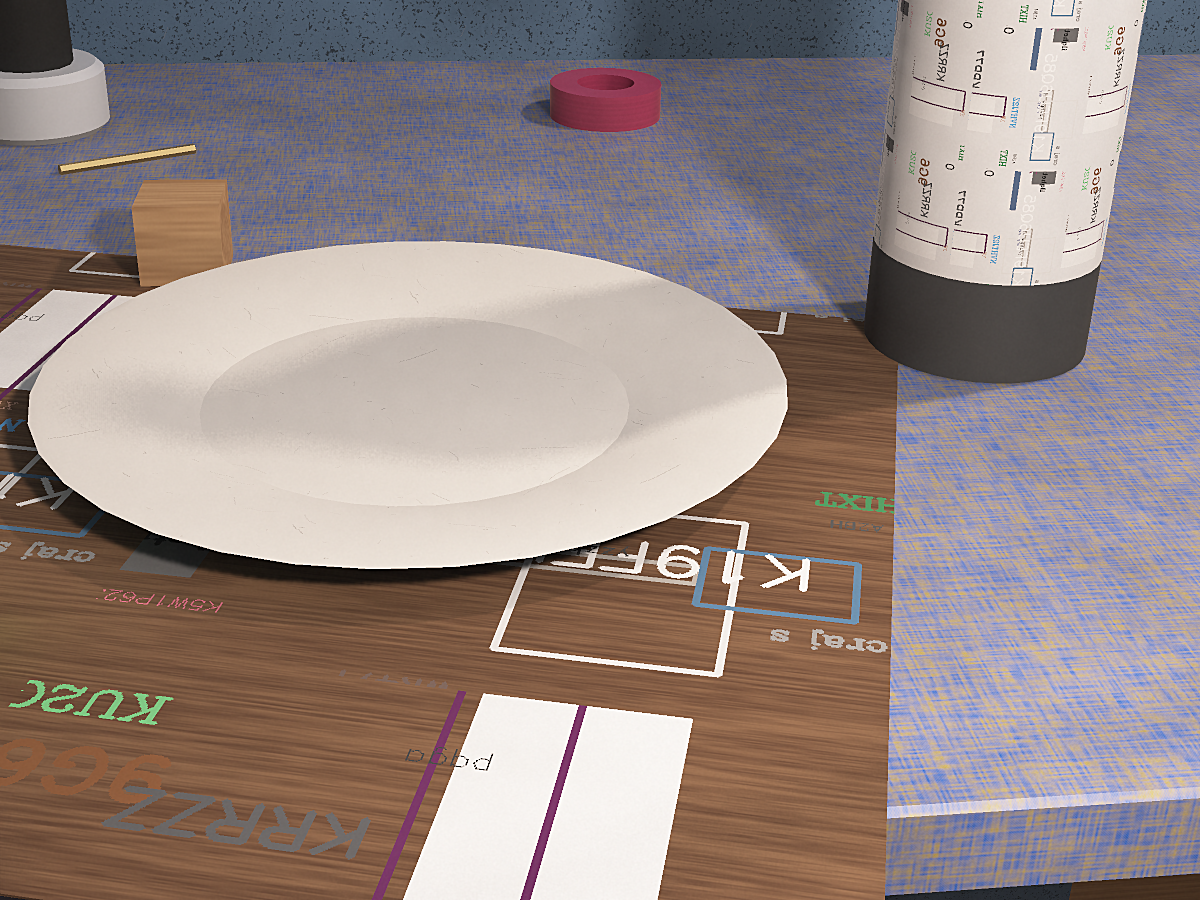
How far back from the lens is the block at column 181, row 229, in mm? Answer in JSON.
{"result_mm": 687}
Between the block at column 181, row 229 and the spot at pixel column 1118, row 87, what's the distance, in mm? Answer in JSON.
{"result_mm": 372}
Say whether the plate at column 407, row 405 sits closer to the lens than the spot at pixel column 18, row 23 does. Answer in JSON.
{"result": true}
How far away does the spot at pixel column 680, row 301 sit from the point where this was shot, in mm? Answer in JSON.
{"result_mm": 660}
